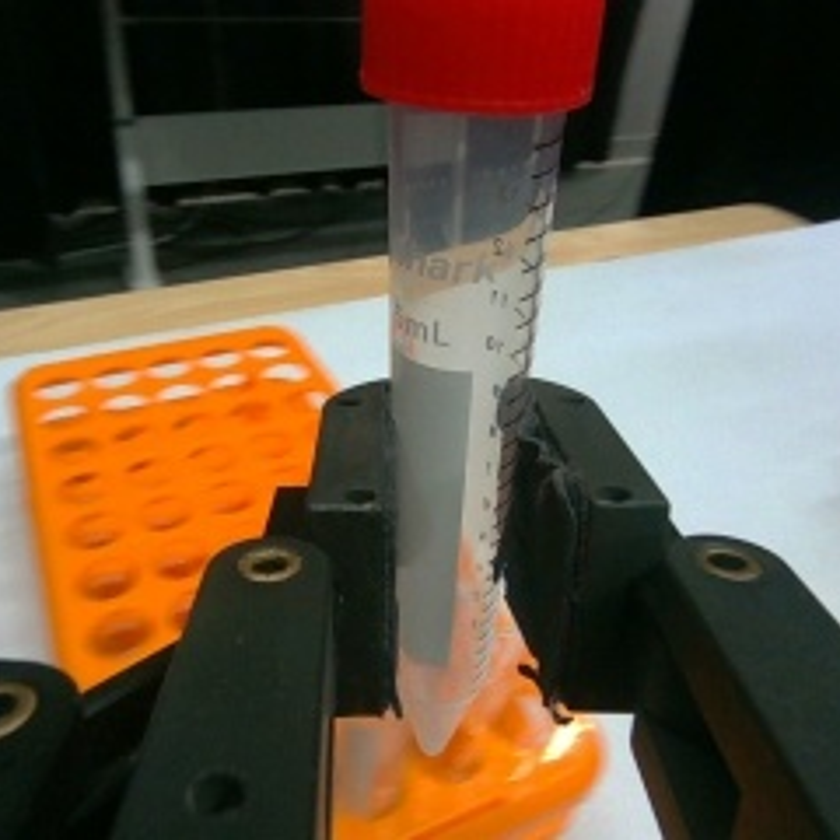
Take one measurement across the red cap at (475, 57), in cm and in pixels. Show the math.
True size ≈ 1.8 cm
Opposite edges: (365, 57), (596, 57)
Size in pixels = 596 − 365 = 231 px
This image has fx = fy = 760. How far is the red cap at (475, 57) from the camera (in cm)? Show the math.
Distance = focal length × true size ÷ size in pixels = 760 × 1.8 ÷ 231 = 5.9 cm
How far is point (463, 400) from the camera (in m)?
0.076
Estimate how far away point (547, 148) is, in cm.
6.6
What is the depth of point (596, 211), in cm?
243.1
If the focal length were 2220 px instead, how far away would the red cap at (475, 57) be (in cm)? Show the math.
Distance = focal length × true size ÷ size in pixels = 2220 × 1.8 ÷ 231 = 17.3 cm
